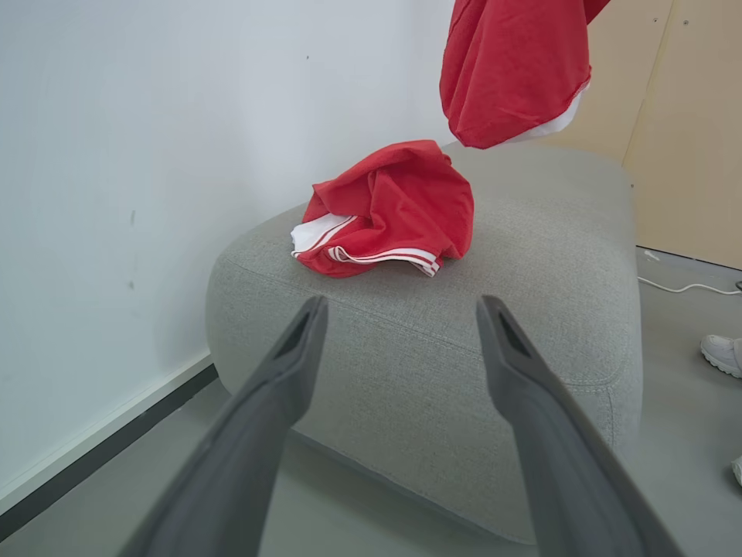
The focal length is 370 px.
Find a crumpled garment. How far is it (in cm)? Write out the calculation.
Pixel: (390, 210)
Opposite edges: (381, 148), (383, 261)
Size in pixels = sqrt((383 - 381)^2 + (261 - 148)^2) = 113 px
Real size: about 12.7 cm
Depth = focal length * real size / size in pixels = 370 * 12.7 / 113 = 41.6 cm
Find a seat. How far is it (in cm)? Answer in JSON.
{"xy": [430, 349], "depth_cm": 38.3}
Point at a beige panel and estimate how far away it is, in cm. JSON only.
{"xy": [738, 115], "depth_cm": 115.2}
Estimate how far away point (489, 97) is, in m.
0.31
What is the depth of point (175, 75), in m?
0.49
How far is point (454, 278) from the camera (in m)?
0.43
